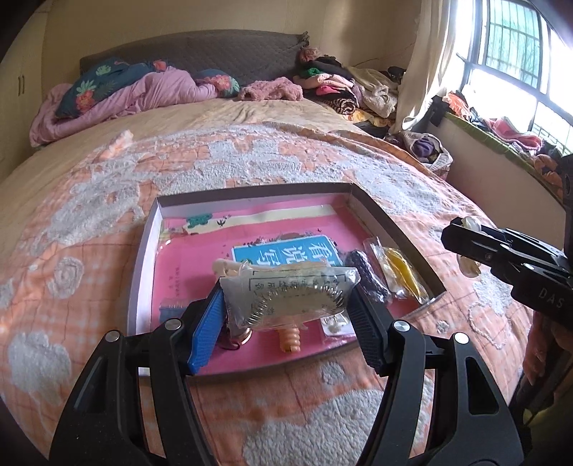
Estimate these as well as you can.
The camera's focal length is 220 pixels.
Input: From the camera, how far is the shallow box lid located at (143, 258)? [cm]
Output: About 19.1 cm.
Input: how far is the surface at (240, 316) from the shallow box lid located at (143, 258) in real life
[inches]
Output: I get 6.0 in.
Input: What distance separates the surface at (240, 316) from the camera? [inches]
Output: 4.0 in.
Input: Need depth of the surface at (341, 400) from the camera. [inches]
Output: About 5.5 in from the camera.
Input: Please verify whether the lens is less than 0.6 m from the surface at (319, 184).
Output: yep
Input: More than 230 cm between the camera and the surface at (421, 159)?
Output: nope
